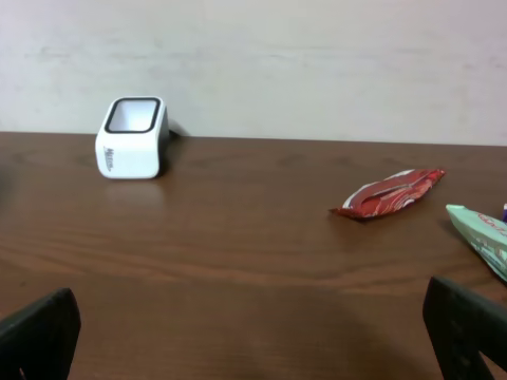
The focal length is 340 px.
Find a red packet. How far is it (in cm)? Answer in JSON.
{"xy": [387, 195], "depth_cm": 40.4}
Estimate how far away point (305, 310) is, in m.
0.292
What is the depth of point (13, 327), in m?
0.072
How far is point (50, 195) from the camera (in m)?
0.459
